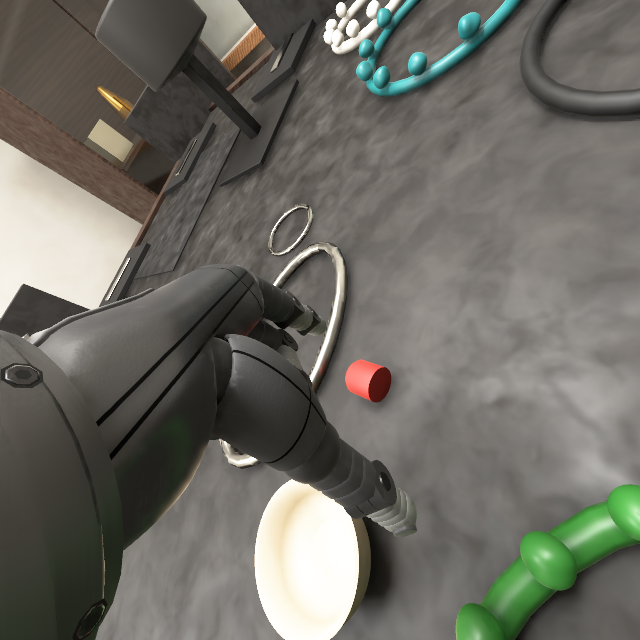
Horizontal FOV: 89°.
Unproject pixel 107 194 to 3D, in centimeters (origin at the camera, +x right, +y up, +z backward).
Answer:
(-121.8, 71.9, -187.7)

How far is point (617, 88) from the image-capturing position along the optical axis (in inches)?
10.90

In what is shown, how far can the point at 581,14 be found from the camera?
13.14 inches

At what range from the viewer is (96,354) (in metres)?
0.06

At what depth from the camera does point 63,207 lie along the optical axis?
2523 millimetres

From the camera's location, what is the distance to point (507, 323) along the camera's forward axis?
255mm

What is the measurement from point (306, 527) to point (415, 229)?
31.0 centimetres

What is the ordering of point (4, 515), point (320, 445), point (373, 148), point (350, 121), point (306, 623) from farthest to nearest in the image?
1. point (350, 121)
2. point (373, 148)
3. point (306, 623)
4. point (320, 445)
5. point (4, 515)

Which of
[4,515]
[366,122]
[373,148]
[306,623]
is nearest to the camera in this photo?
[4,515]

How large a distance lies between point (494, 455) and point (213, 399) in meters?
0.22

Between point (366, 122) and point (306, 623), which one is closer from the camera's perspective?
point (306, 623)

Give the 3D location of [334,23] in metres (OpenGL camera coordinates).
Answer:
(0.032, 0.648, -0.716)

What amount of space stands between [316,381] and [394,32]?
2.113 feet

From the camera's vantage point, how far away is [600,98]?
26.5cm

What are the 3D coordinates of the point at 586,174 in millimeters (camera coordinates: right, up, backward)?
(215, 117, -264)

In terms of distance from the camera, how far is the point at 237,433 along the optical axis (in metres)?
0.08

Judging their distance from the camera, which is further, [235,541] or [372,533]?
[235,541]

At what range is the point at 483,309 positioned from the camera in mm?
272

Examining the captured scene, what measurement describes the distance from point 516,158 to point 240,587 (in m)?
0.49

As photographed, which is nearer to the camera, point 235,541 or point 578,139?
point 578,139

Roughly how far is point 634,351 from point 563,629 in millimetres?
160

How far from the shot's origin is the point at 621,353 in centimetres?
20.4

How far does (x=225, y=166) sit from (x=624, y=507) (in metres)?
1.01
